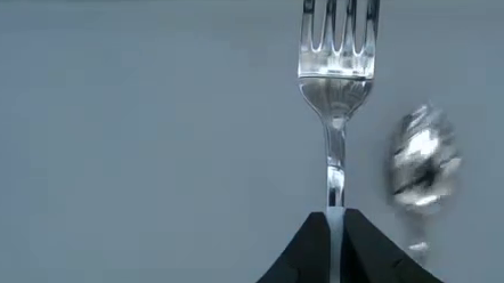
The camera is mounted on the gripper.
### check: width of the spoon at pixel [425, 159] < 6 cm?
Yep.

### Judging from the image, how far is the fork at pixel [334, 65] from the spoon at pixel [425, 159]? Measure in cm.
9.9

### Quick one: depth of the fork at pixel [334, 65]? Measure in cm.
11.2

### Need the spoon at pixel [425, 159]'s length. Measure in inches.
2.2

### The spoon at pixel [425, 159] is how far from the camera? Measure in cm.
18.9

